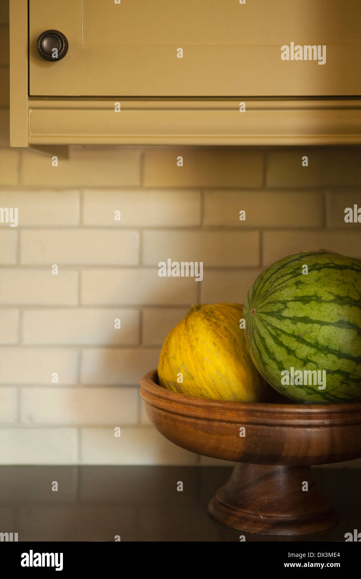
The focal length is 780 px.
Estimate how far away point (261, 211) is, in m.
1.127
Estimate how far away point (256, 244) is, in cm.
112.8
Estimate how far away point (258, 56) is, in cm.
90.1
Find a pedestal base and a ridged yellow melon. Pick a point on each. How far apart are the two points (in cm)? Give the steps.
Pedestal base: pixel (272, 501), depth: about 90.4 cm
Ridged yellow melon: pixel (210, 356), depth: about 89.4 cm
Gap across the image: about 18.2 cm
Depth gap = 90.4 - 89.4 = 1.0 cm
Distance = sqrt(gap across the image^2 + depth gap^2) = sqrt(18.2^2 + 1.0^2) = 18.2 cm
